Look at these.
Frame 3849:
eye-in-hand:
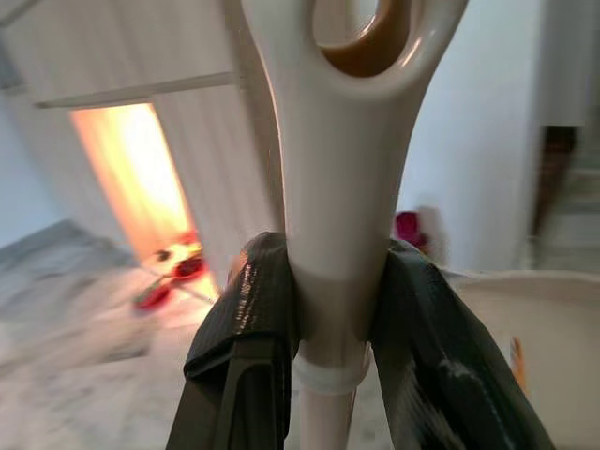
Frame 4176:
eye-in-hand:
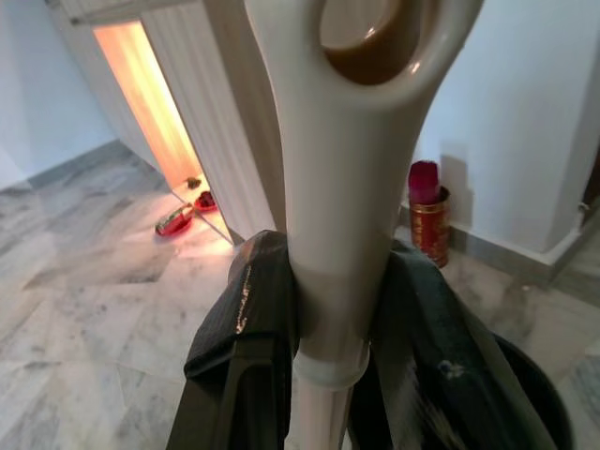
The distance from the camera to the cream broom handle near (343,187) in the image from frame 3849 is 0.065 metres.
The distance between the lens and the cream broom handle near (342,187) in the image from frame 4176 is 0.063 metres.
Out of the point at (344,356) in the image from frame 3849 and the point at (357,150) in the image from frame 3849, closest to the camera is the point at (357,150) in the image from frame 3849.
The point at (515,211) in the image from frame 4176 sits 0.896 metres from the camera.
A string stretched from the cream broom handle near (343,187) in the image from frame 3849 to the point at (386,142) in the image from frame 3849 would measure 0.010 metres.
